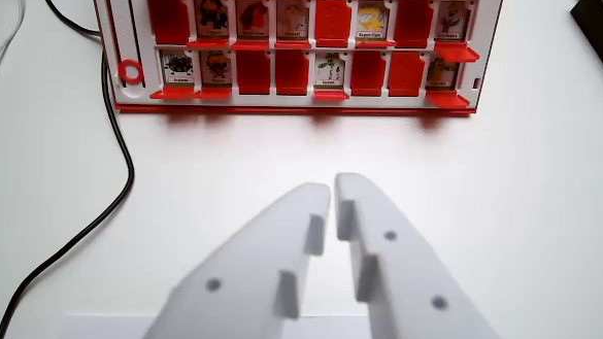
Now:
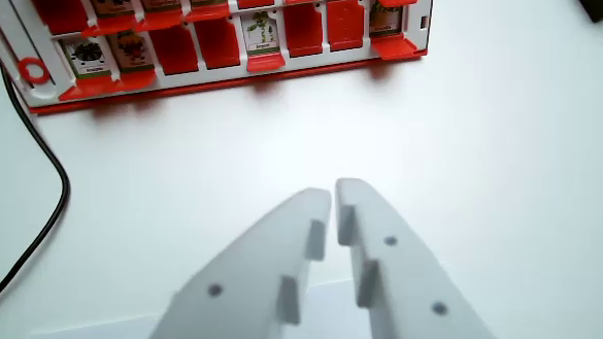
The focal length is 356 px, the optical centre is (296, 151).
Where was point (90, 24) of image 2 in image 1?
[190, 40]
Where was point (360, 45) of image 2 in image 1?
[416, 95]
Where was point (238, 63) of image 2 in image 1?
[305, 93]
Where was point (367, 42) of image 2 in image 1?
[422, 93]
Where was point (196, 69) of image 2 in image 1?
[267, 93]
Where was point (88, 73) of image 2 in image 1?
[174, 82]
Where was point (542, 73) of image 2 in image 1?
[584, 146]
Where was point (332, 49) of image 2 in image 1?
[390, 94]
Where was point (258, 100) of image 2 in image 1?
[315, 130]
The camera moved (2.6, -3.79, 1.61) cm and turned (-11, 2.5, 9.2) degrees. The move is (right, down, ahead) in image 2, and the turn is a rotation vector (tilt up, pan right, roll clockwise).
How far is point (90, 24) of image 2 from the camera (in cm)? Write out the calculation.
Match in image 1: (190, 40)
Lens distortion: small
Without the rotation = (190, 40) rotated by (11, -2.5, -9.2) degrees = (140, -21)
Disparity in x = 140 - 90 = 50 px
Pixels from centre = 140 - 296 = -156 px
Depth = (focal length * move right - pixels from centre * move ahead) / disparity = (356 * 2.6 - (-156) * 1.61) / 50 = (925.6 - (-251.16)) / 50 = 1176.76 / 50 = 23.5 cm
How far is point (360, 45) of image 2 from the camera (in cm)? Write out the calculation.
Match in image 1: (416, 95)
Lens distortion: small
Without the rotation = (416, 95) rotated by (11, -2.5, -9.2) degrees = (389, 5)
Disparity in y = 5 - 45 = -40 px
Pixels from centre = 5 - 151 = -146 px
Depth = (focal length * move down - pixels from centre * move ahead) / disparity = (356 * (-3.79) - (-146) * 1.61) / (-40) = (-1349.24 - (-235.06)) / (-40) = -1114.18 / (-40) = 27.9 cm
